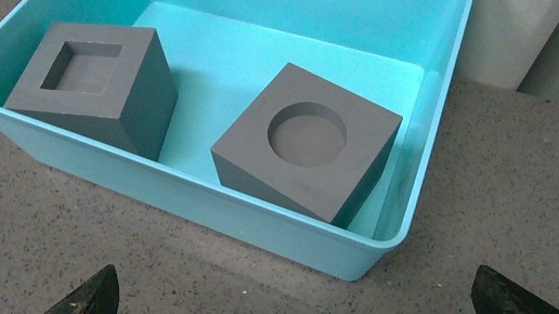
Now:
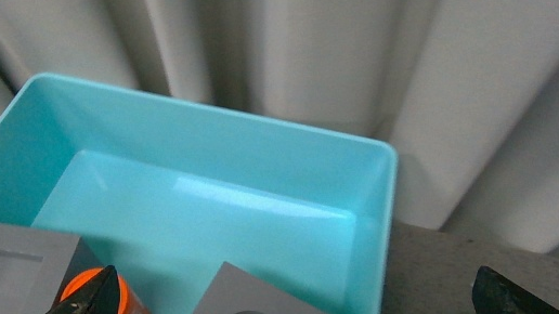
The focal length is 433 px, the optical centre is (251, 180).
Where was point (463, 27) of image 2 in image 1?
out of view
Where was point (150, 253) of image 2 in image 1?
[214, 88]
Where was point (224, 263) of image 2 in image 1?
[288, 64]
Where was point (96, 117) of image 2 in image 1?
out of view
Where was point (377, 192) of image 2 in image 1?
[452, 21]
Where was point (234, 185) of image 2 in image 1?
[301, 36]
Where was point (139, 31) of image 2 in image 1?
out of view
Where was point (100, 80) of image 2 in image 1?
out of view
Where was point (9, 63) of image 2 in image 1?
out of view
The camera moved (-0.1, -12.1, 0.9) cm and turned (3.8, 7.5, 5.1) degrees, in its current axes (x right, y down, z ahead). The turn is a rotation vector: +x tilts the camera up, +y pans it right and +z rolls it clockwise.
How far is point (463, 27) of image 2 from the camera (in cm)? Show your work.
In image 1: out of view, so can't triangulate
Estimated depth: about 24.8 cm
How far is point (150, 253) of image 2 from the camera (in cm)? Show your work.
In image 1: (214, 88)
Lens distortion: small
Without the rotation = (214, 88) rotated by (-3.8, -7.5, -5.1) degrees = (150, 122)
Shift in y = 122 - 253 = -131 px
Pixels from centre = 122 - 180 = -58 px
Depth = (focal length * move down - pixels from centre * move ahead) / shift = (433 * (-12.1) - (-58) * 0.9) / (-131) = (-5239.3 - (-52.2)) / (-131) = -5187.1 / (-131) = 39.6 cm
